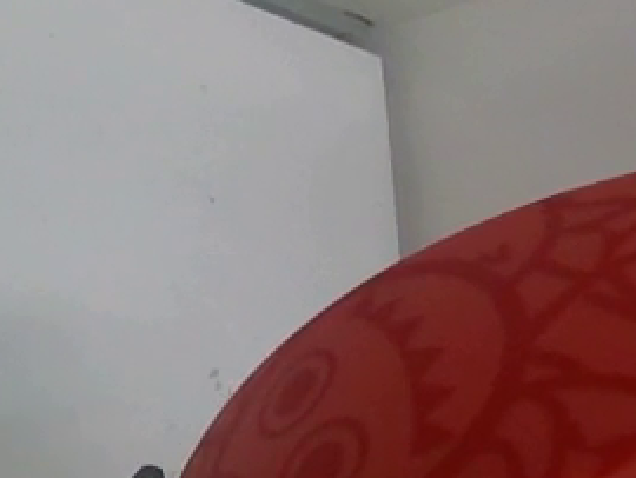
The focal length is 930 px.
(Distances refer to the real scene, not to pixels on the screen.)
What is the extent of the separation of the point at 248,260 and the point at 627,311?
0.653 m

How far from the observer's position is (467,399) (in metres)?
0.068

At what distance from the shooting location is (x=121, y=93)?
62.6cm

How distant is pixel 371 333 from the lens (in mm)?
83

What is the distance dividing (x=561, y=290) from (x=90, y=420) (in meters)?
0.517

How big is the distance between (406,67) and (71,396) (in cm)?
53.6

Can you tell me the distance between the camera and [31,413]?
0.517 m

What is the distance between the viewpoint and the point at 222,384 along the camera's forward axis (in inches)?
26.28

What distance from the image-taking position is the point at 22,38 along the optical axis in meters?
0.559

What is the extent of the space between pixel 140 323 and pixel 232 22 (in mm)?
266

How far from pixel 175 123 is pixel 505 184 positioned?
0.353 metres

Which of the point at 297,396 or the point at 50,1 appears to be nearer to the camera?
the point at 297,396

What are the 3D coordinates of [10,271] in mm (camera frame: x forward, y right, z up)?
(522, -177, -19)

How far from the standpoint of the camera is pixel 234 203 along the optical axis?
712 millimetres

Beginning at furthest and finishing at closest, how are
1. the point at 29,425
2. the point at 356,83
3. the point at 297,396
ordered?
1. the point at 356,83
2. the point at 29,425
3. the point at 297,396

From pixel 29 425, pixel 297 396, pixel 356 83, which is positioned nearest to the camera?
pixel 297 396

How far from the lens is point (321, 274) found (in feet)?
2.632

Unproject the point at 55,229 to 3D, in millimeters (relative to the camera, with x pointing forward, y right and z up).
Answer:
(555, -159, 6)

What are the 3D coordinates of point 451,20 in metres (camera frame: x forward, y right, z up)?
(0.929, 0.124, 0.204)

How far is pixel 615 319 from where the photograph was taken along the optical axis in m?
0.068

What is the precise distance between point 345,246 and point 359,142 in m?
0.107

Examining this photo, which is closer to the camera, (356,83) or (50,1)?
(50,1)
